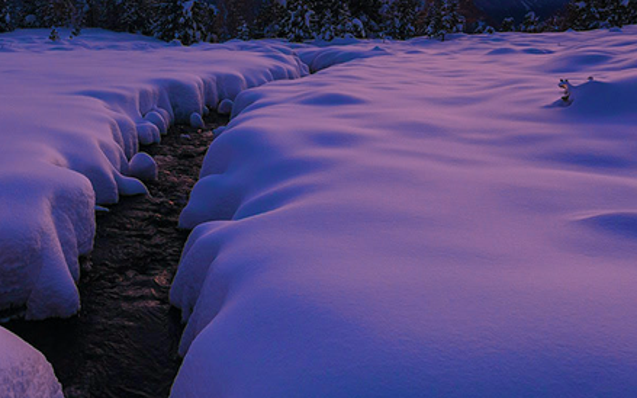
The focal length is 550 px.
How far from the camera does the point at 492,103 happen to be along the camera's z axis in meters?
9.74

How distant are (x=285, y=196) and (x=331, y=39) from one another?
107 ft

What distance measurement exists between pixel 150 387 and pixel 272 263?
173 cm

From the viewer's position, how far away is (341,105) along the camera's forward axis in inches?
393

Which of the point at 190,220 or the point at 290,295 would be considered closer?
the point at 290,295

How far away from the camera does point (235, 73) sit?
1740 cm

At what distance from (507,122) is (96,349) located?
6.02 metres

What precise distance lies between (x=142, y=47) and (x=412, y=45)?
50.0 ft

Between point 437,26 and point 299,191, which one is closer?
point 299,191

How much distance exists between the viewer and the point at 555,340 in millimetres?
2959

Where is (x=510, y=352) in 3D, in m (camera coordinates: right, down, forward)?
(0.77, 0.64, 2.87)

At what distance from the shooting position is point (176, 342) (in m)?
5.22

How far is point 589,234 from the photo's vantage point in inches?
171

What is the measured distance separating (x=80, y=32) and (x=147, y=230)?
35718mm

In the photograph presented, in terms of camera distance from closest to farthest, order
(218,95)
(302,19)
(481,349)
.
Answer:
(481,349), (218,95), (302,19)

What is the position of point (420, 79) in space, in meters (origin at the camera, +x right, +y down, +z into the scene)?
(2.24, -2.92, 14.03)

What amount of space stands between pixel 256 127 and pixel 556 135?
3.58 metres

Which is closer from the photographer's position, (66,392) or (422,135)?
(66,392)

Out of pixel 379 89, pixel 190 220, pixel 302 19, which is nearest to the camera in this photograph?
pixel 190 220

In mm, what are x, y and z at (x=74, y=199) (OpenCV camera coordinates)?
(-2537, 32, 5419)

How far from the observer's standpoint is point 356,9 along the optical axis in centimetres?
4234

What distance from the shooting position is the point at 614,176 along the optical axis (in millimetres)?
5953

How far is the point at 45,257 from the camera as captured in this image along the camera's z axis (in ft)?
15.0
